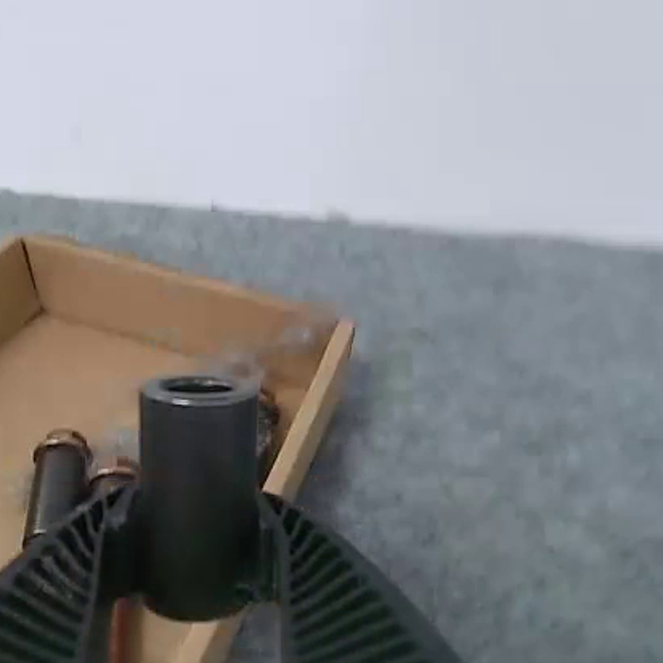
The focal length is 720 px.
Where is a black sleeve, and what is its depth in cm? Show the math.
Location: (198, 490)
Opposite edges: (137, 496), (257, 499)
Apparent size = sqrt((257 - 137)**2 + (499 - 496)**2) = 120 px
True size ~ 2.0 cm
Distance from the camera = focal length * true size / apparent size = 720 * 2.0 / 120 = 12.0 cm
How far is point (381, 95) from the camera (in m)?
0.347
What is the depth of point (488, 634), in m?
0.220
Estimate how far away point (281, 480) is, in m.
0.211
